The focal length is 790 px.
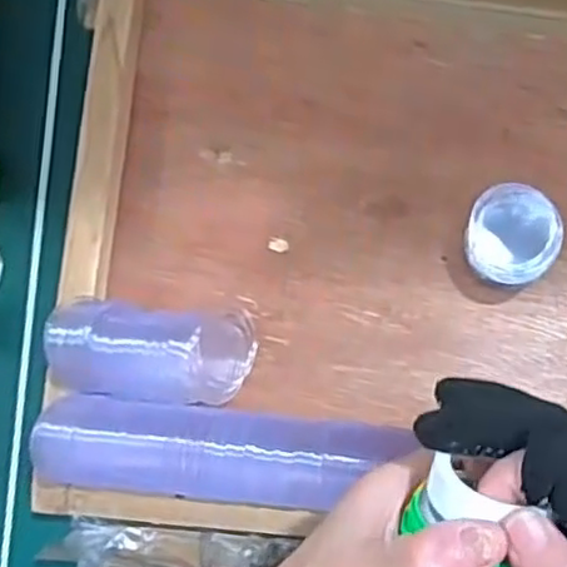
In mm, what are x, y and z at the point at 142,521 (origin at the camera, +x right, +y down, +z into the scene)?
(-74, 128, 432)

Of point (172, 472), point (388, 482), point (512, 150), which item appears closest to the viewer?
point (388, 482)

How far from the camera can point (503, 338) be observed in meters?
0.435

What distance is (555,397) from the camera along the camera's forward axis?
429mm

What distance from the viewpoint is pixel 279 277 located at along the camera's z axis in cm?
45.9

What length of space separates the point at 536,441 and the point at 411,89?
0.886ft

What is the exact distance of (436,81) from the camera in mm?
465

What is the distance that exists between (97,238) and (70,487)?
5.21 inches

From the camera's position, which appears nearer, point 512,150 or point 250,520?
point 250,520

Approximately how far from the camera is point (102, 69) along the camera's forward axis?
1.522 feet

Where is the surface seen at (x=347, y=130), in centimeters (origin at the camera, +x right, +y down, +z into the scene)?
(3.9, -8.7, 46.8)

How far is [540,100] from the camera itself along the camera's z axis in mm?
459

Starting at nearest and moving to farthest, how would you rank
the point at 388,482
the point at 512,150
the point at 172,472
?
the point at 388,482 < the point at 172,472 < the point at 512,150

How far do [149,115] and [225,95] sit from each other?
0.143ft

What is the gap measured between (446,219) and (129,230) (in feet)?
0.581

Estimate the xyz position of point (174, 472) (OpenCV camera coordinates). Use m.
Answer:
(-0.054, 0.096, 0.408)

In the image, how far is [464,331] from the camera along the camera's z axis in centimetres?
43.8

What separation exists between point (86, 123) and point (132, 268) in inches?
3.15

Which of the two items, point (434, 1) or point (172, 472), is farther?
point (434, 1)

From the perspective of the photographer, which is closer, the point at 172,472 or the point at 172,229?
the point at 172,472

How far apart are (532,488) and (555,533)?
0.017 metres

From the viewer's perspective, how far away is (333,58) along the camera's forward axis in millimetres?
471

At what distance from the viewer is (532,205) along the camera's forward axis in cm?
41.2
